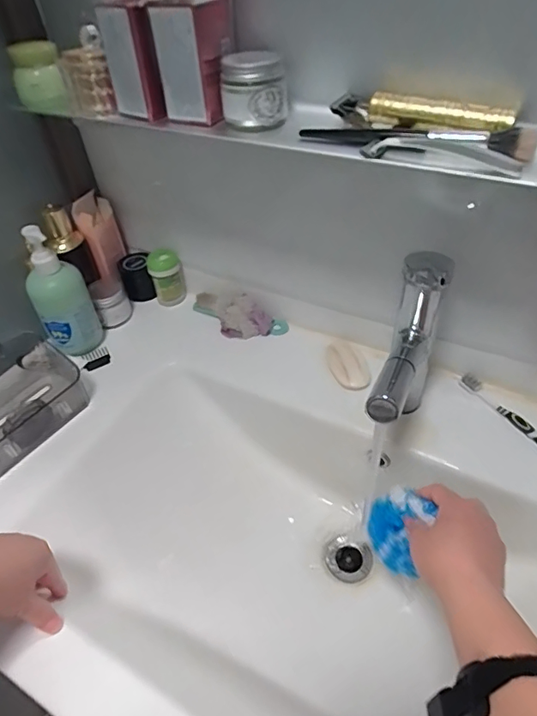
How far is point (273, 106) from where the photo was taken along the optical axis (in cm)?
43.9

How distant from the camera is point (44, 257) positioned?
2.035 feet

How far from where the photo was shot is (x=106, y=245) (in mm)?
762

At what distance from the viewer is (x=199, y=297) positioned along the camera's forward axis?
2.478 ft

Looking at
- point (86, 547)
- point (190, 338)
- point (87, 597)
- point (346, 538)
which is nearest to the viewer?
point (87, 597)

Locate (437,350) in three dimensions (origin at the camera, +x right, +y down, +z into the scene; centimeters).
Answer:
(21.2, -0.9, 61.0)

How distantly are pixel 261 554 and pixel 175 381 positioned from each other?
0.259 m

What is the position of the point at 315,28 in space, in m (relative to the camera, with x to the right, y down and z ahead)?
(0.044, -0.312, 0.460)

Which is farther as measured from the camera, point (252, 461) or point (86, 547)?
point (252, 461)

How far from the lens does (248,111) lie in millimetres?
450

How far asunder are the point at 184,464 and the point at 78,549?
0.159 metres

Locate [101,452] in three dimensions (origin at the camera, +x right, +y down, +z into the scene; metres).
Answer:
(-0.209, 0.119, 0.608)

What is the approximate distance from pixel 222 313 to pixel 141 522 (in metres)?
0.303

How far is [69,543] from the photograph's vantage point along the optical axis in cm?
56.1

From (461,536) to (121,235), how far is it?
0.643 m

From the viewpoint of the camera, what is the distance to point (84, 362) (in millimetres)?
686

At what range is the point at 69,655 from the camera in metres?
0.429

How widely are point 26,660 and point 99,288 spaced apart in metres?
0.482

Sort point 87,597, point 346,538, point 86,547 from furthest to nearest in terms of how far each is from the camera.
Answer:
point 346,538, point 86,547, point 87,597

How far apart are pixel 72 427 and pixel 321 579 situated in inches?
14.61

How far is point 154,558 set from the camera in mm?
619

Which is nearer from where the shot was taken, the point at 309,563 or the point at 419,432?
the point at 419,432

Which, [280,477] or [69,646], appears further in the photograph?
[280,477]
